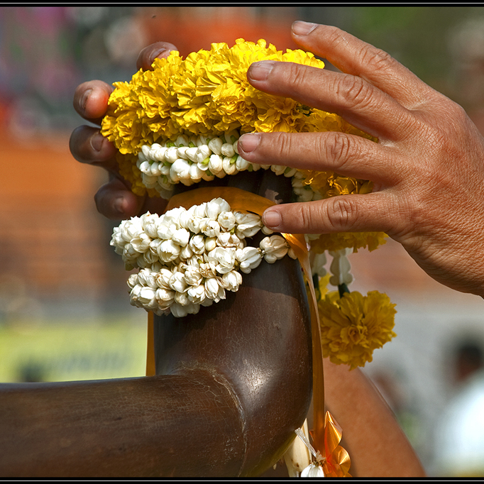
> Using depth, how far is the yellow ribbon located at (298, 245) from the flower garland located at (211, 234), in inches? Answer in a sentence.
The direct distance between the yellow ribbon located at (298, 245) and the flower garland located at (211, 234) works out to 2.0 in.
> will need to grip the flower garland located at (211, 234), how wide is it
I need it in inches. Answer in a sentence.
The width of the flower garland located at (211, 234) is 5.6 in.
